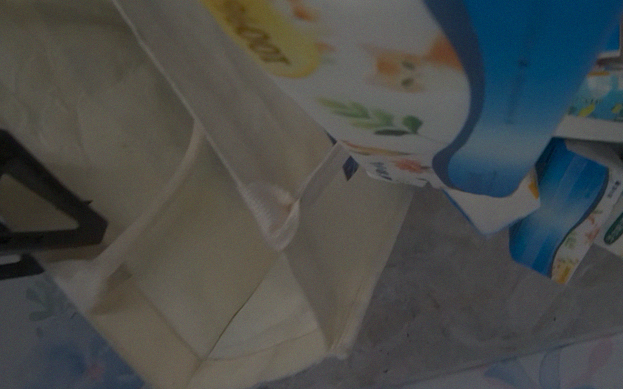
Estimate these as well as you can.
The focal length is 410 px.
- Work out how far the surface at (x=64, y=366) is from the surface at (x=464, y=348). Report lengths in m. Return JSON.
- {"value_m": 0.530}
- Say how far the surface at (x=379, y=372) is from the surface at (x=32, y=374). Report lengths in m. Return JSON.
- {"value_m": 0.438}
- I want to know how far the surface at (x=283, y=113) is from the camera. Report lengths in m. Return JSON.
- {"value_m": 0.254}
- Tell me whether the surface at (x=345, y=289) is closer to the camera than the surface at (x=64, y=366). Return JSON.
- {"value": true}
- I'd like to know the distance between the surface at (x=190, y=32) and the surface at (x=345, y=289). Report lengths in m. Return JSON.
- {"value_m": 0.165}
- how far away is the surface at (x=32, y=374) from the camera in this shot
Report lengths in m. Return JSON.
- {"value_m": 0.652}
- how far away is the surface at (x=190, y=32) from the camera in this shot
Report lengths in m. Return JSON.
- {"value_m": 0.230}
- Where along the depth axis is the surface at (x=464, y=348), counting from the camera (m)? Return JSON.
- {"value_m": 0.595}
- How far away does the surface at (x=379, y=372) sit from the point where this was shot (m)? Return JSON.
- {"value_m": 0.683}
